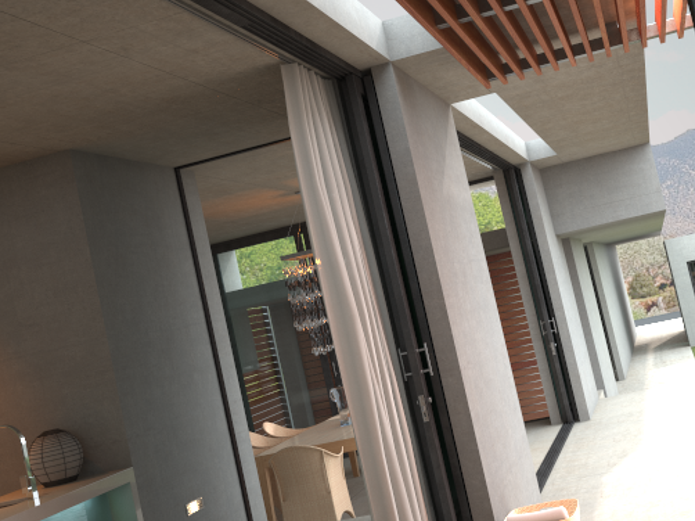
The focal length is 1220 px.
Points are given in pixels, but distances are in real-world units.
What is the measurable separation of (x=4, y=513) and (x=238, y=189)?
18.5 feet

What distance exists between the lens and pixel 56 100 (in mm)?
6386

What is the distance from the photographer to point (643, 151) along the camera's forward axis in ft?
53.6

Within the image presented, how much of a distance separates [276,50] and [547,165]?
10.5m

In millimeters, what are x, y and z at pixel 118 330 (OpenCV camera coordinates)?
(-1480, 448, 7920)

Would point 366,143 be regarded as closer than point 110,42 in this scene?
No

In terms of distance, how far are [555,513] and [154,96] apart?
130 inches

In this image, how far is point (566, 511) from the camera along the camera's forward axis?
302 inches

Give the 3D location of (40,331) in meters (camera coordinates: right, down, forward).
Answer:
(-1.97, 0.45, 7.85)

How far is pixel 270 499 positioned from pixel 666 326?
3272 centimetres

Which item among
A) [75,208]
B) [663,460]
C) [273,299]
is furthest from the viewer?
[273,299]

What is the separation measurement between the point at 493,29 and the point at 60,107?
7.73 ft

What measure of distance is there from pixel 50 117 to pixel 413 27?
218 cm

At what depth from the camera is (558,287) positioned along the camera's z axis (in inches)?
599

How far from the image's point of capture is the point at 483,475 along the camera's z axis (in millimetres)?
7162

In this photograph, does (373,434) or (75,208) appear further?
(75,208)

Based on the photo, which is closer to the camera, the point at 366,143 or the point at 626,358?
the point at 366,143

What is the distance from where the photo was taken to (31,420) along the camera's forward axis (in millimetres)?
7875

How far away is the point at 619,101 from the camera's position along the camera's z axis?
11475 mm

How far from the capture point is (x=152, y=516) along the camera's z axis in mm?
7827

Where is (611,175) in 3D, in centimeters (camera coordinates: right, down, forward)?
(354, -115, 1643)

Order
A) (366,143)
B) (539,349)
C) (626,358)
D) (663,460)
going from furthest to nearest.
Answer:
(626,358), (539,349), (663,460), (366,143)

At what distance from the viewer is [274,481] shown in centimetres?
1235
